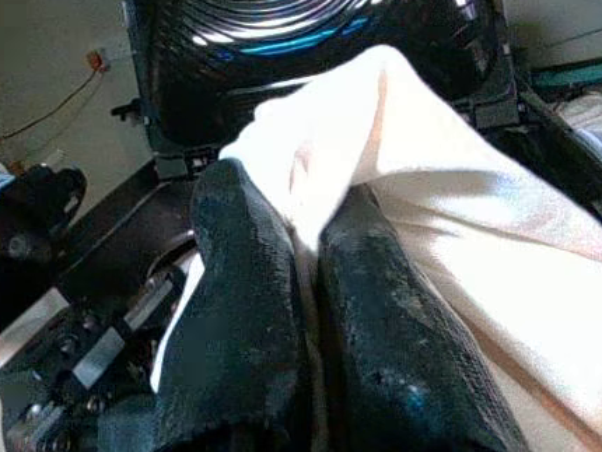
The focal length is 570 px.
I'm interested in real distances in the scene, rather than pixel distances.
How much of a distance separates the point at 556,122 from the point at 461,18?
0.159 m

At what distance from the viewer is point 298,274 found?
0.248ft

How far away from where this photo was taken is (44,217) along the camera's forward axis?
0.175 m

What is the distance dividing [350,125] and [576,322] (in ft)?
0.148

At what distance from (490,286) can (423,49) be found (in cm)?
63.0

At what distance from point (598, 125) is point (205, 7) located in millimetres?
813

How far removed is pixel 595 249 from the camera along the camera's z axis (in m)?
0.097

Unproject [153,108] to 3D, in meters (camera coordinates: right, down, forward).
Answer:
(-0.202, -0.160, 0.749)

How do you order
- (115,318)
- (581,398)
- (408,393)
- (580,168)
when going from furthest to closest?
(580,168)
(115,318)
(581,398)
(408,393)

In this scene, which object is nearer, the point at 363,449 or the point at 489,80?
the point at 363,449

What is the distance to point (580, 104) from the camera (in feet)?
3.998

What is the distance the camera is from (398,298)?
65 mm

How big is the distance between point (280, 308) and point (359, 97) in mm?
42

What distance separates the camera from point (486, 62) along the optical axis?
0.684 meters

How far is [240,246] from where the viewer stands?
0.234ft

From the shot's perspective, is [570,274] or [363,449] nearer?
[363,449]

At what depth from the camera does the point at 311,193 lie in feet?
0.270

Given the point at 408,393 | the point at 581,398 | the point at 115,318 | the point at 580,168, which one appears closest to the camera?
the point at 408,393

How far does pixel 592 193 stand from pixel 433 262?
0.511 m

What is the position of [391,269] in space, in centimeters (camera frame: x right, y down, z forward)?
(1.0, 0.5, 6.9)

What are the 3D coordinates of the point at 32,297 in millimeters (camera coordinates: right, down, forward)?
(-83, 22, 171)

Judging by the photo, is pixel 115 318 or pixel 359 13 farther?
pixel 359 13

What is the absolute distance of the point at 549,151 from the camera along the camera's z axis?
0.652 metres
